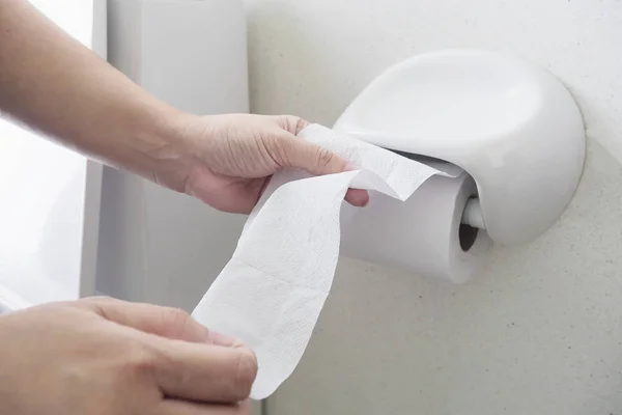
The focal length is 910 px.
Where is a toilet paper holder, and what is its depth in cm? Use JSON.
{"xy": [481, 133], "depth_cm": 62.8}
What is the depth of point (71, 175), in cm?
78.2
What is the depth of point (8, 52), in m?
0.661
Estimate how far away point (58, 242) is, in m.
0.799
